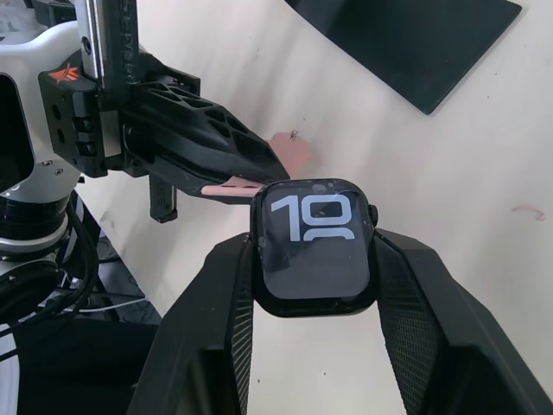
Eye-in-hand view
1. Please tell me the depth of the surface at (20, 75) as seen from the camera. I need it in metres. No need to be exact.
0.13 m from the camera.
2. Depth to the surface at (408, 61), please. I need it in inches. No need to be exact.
It's 7 in away.
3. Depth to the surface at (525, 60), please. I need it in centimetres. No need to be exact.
Around 15 cm.
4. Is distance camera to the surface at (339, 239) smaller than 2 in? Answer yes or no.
No
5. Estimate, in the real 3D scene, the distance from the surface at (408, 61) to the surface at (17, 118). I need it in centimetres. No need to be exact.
Estimated: 18 cm.
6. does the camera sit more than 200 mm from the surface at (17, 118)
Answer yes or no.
No
